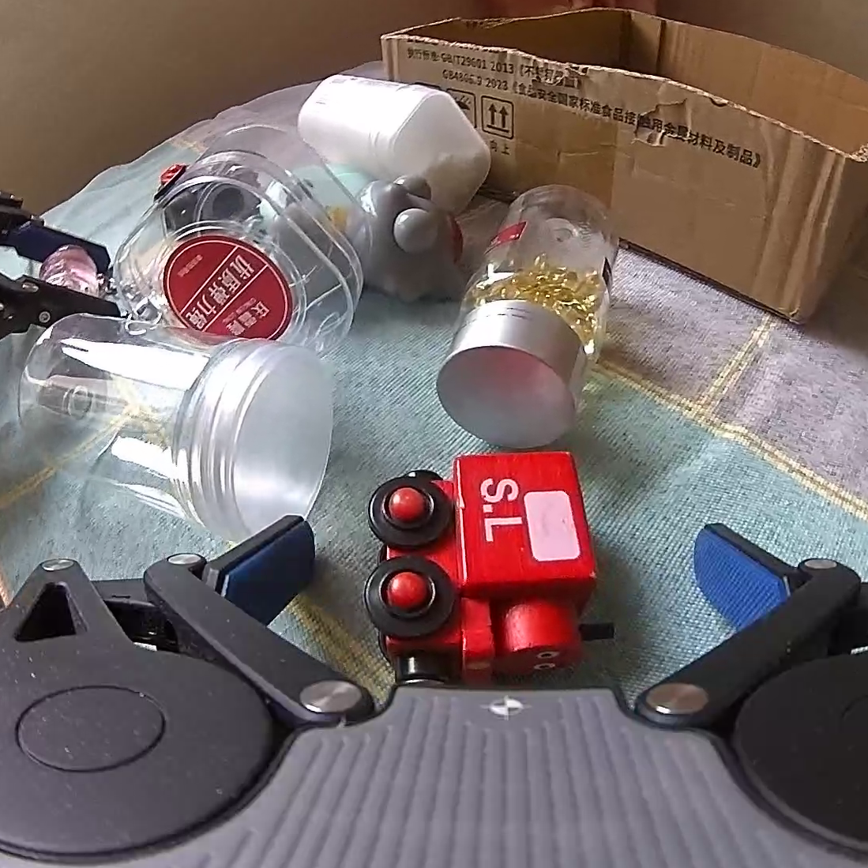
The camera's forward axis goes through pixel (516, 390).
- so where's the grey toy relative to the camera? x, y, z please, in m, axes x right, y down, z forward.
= [-0.036, -0.053, 0.205]
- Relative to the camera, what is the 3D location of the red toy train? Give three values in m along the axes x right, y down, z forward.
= [-0.005, 0.041, 0.116]
